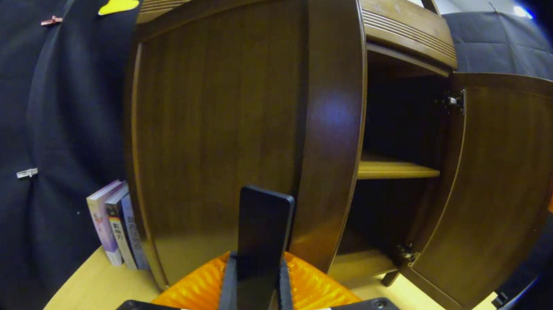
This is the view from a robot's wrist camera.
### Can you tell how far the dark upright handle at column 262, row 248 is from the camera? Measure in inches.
4.3 in

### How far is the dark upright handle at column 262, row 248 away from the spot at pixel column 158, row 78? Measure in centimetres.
24.2 cm

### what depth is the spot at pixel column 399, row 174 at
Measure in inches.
13.5 in

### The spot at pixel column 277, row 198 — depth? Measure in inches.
4.0 in

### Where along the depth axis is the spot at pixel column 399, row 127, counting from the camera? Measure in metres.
0.489 m

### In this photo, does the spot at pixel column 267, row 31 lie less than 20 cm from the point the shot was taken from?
yes

